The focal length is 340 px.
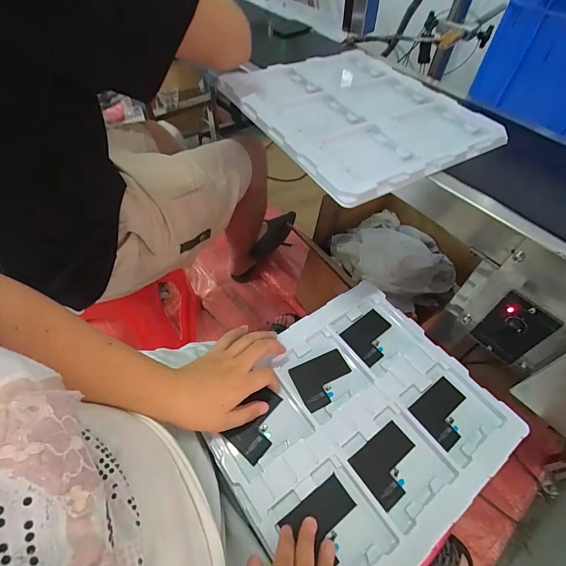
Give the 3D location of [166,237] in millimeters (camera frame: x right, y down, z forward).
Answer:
(-205, -80, 598)

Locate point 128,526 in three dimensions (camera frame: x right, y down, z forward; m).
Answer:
(-0.098, 0.155, 0.216)

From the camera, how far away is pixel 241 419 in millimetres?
380

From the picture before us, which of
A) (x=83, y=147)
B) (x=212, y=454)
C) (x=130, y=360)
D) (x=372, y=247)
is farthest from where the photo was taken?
(x=372, y=247)

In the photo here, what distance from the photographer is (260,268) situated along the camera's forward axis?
1.216 meters

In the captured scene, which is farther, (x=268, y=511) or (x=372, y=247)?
(x=372, y=247)

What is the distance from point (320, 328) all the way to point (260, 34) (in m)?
0.709

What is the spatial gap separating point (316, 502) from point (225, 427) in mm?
123

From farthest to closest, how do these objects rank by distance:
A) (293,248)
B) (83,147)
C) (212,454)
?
1. (293,248)
2. (83,147)
3. (212,454)

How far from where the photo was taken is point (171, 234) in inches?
23.72

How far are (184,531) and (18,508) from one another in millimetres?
157

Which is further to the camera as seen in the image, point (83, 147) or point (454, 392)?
point (83, 147)

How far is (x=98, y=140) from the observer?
52.4 cm

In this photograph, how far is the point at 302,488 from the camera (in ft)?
1.187

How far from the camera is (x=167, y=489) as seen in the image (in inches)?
11.18

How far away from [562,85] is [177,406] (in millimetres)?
777

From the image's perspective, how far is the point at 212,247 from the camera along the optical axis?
4.222ft

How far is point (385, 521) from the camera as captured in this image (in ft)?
1.147

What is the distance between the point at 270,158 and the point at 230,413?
1386mm

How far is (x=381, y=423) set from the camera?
410mm

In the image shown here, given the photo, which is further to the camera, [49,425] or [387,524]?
[387,524]

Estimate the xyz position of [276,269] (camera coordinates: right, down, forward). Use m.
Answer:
(-0.021, -0.049, 1.209)

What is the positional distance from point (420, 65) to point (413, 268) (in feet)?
1.569
